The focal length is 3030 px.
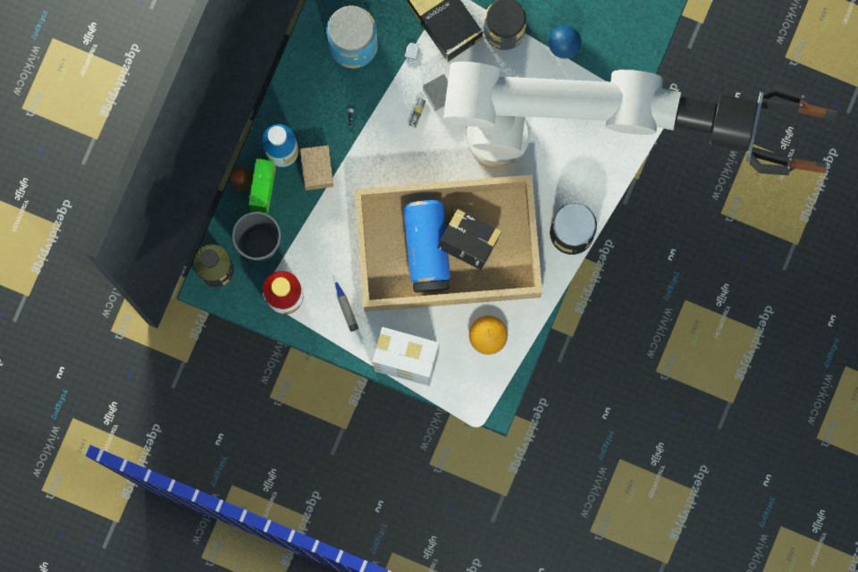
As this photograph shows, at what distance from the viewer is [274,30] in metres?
5.86

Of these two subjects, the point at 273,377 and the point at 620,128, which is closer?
the point at 620,128

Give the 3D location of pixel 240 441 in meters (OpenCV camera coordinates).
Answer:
(-0.368, 0.303, 5.922)

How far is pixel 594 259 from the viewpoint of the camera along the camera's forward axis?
5.96m

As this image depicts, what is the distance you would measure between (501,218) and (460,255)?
0.425ft

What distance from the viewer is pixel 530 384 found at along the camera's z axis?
593.3cm

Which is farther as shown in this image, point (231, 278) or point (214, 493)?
point (214, 493)

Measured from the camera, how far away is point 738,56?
236.60 inches

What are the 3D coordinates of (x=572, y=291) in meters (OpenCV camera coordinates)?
(0.282, 0.011, 5.954)

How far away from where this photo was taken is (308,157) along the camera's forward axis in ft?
16.84

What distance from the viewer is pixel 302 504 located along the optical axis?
5906 mm

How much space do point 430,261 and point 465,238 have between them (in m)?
0.07

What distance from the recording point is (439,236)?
5.09 metres

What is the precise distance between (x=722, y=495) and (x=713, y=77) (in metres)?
0.83

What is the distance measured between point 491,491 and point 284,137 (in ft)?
3.83

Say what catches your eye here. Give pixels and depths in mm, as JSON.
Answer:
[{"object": "box", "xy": [469, 239], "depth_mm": 5069}, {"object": "plug", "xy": [411, 53], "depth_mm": 5183}]

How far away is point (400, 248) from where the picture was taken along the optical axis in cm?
515.0

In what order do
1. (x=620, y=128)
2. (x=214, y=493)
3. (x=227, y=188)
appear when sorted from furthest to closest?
(x=214, y=493) > (x=227, y=188) > (x=620, y=128)
